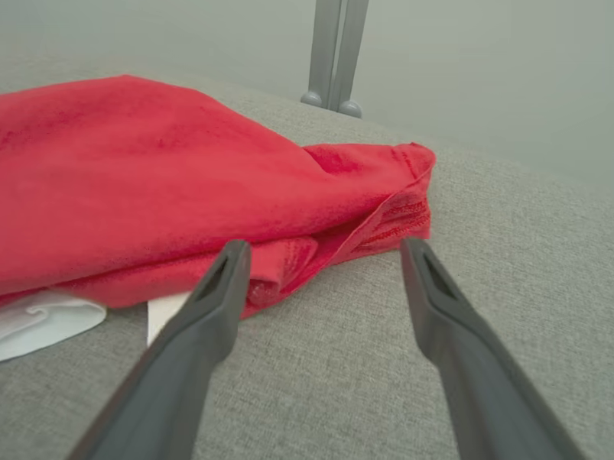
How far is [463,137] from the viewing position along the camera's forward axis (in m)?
0.61

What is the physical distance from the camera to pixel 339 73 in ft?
2.01

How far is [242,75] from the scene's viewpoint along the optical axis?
2.201ft

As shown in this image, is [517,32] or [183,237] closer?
[183,237]

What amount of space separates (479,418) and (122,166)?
173 millimetres

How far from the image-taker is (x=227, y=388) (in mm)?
155

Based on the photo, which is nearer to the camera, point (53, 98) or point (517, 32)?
point (53, 98)

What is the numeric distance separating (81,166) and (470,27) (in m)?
0.53

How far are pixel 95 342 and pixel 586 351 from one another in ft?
0.76

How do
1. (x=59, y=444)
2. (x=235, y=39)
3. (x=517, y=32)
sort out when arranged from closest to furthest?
(x=59, y=444) < (x=517, y=32) < (x=235, y=39)

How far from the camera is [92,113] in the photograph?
0.19 meters

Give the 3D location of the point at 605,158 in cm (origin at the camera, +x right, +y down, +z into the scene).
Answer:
(44.7, -10.7, 55.1)

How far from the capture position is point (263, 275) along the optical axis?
157 millimetres

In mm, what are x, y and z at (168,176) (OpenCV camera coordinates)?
(-65, -25, 177)

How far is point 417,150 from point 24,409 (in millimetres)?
226

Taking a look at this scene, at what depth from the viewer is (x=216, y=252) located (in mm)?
166

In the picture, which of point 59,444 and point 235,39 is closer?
point 59,444

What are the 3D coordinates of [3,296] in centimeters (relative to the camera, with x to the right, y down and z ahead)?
(-12.6, 2.7, 15.5)

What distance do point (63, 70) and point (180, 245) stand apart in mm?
291

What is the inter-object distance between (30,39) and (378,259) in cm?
45.8

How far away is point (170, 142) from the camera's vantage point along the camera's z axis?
192 mm

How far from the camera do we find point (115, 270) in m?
0.16

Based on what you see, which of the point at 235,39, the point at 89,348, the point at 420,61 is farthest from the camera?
the point at 235,39
